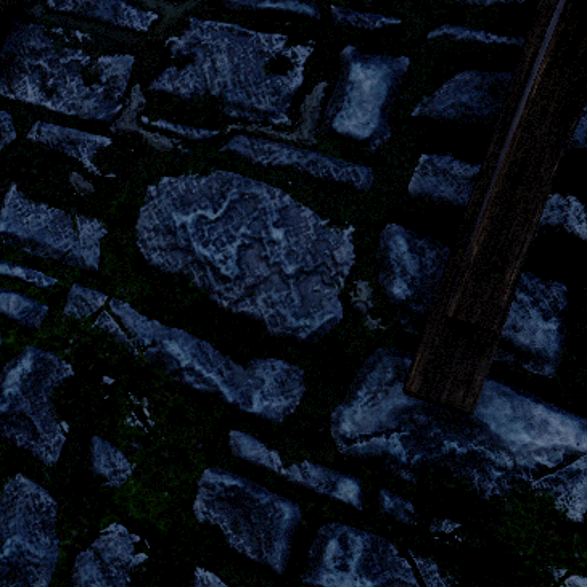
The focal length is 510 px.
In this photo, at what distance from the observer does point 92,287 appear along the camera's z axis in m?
1.92

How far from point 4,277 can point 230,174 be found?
100 centimetres

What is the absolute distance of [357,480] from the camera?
1.67 metres

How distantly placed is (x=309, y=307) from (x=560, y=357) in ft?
2.61

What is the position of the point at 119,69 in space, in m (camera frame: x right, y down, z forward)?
(-0.71, -0.90, 2.09)

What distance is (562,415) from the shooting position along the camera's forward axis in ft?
5.39

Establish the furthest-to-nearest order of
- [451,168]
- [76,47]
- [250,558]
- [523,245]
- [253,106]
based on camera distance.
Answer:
[76,47], [253,106], [451,168], [250,558], [523,245]

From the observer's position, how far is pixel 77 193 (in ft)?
6.59

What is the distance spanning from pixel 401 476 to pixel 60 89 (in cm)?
200

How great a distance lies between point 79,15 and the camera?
2.17 metres

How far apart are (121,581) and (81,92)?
1.90 m

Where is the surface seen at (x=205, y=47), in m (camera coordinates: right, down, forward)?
(-0.36, -0.96, 2.06)

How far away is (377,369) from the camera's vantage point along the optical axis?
174cm

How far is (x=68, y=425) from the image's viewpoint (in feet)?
6.00

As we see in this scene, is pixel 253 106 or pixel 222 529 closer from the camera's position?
pixel 222 529

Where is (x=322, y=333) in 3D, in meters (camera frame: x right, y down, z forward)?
(0.09, 0.14, 1.78)

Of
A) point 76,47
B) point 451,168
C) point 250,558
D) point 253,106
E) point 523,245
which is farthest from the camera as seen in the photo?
point 76,47

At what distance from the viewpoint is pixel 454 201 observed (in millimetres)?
1816

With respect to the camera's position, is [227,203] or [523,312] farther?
[227,203]

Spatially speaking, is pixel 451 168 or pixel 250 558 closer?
pixel 250 558

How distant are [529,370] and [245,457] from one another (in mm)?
959

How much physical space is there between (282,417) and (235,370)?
0.23 m

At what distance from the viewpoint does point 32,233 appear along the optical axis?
78.8 inches
